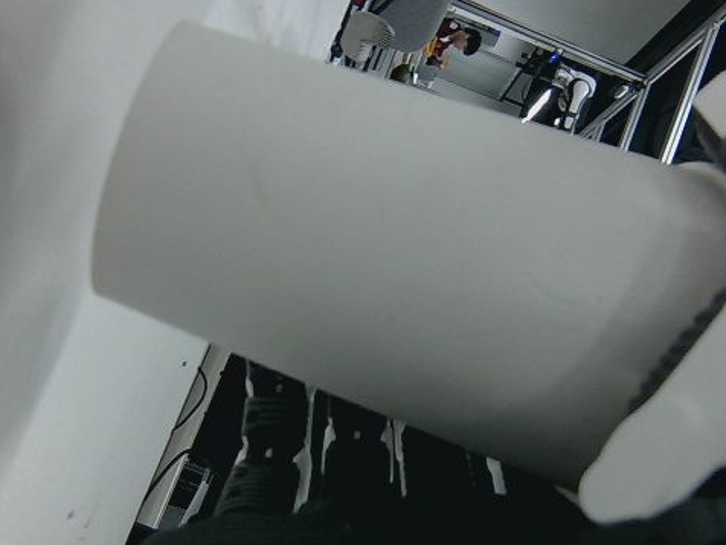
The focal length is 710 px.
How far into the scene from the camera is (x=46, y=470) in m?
0.257

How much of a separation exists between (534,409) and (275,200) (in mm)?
46

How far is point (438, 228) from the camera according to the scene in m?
0.094

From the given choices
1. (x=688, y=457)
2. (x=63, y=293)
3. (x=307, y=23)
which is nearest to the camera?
(x=688, y=457)

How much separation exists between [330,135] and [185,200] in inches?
0.87

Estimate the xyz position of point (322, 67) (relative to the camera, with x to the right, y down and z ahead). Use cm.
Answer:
(-0.6, -3.0, 10.8)

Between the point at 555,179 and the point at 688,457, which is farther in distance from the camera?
the point at 555,179

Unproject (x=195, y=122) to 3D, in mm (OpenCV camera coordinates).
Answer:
(-23, -21, 101)

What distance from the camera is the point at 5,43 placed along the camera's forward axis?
0.463 ft

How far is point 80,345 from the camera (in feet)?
0.800

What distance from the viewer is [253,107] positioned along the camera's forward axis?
102 millimetres

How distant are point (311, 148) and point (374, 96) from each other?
13 mm

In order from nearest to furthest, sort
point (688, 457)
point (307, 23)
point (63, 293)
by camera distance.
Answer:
point (688, 457), point (63, 293), point (307, 23)

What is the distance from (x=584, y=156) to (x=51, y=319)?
0.170 m

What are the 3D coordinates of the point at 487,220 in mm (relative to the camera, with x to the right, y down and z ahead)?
(16, -7, 94)

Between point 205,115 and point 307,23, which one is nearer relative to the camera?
point 205,115

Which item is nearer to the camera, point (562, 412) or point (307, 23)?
point (562, 412)

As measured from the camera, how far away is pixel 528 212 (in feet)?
0.310

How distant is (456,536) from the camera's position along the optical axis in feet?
0.283

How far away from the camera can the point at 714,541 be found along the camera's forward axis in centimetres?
6.5

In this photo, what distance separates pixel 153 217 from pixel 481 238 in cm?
4.6

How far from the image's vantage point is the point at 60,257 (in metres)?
0.203

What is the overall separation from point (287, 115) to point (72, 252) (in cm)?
13.3
